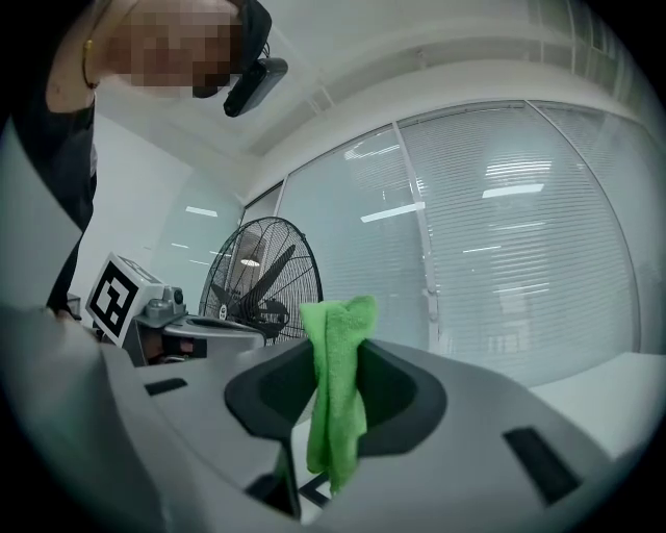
Query: how far away is the surface at column 465, row 283 from the camera in this shot
Use centimeters.
Result: Roughly 46.4 cm.
Query: I want to know how far the surface at column 401, row 169 is from the camera. Use centimeters.
Result: The depth is 76.0 cm.
Query: Could you estimate how far the surface at column 251, row 348 is from the camera (centimeters)?
Result: Maybe 12.4 cm.
